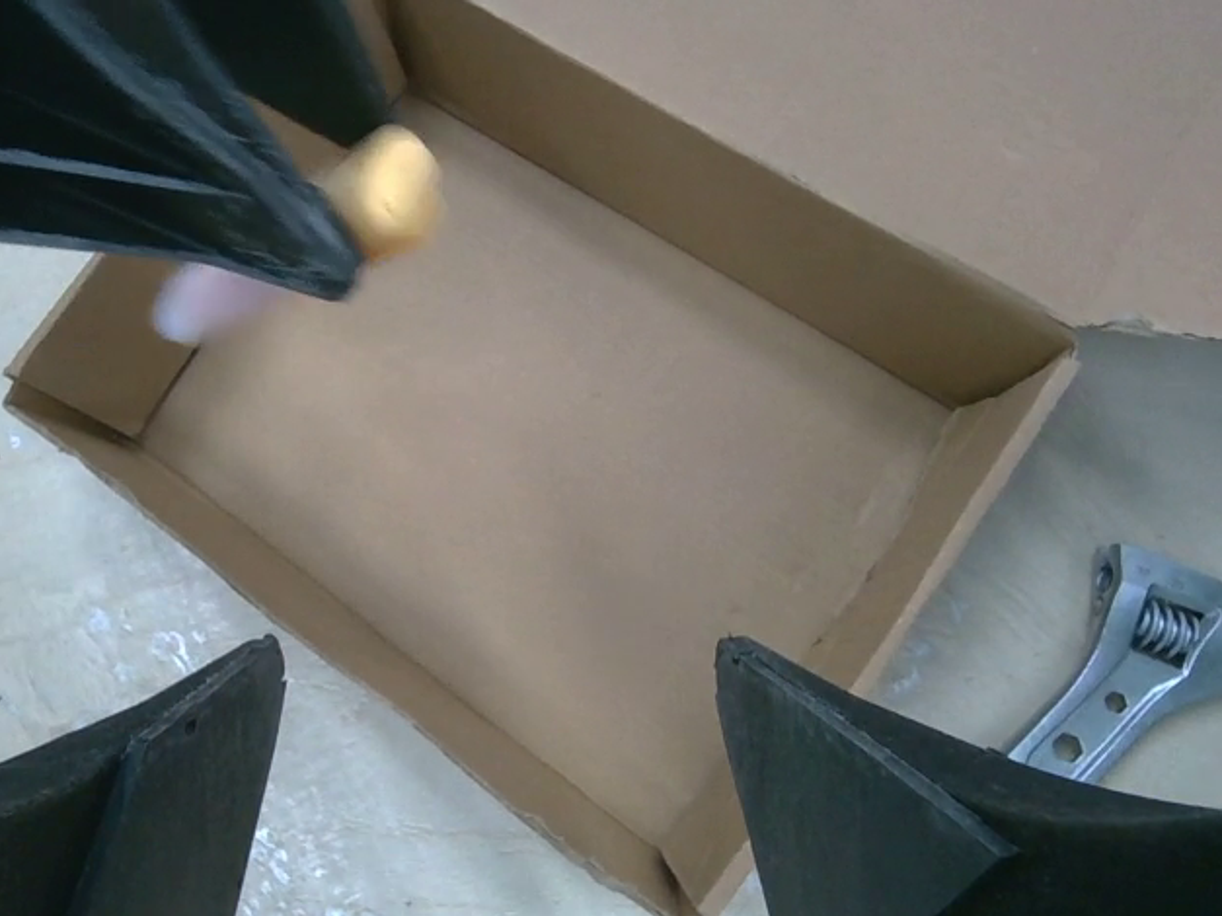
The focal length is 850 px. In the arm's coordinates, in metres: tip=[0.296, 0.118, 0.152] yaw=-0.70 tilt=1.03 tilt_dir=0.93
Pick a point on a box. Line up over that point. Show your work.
Box: pixel (648, 427)
Going straight down, the gripper lands at: (546, 644)
Offset right in the image ~ 0.036 m
Offset up in the image ~ 0.075 m
Image right, in the arm's axes = (cos(yaw), sin(yaw)) = (cos(-0.70), sin(-0.70)) = (0.765, -0.644)
Image up, in the arm's axes = (-sin(yaw), cos(yaw)) = (0.644, 0.765)
Move = offset right * image right + offset up * image up = 0.036 * (0.765, -0.644) + 0.075 * (0.644, 0.765) = (0.076, 0.034) m
Target = tip + move = (0.296, 0.118) + (0.076, 0.034) = (0.372, 0.152) m
Length of the move = sqrt(0.076**2 + 0.034**2) = 0.083 m
Lined up to begin with (within 0.02 m)? 0.083 >= 0.02, so no
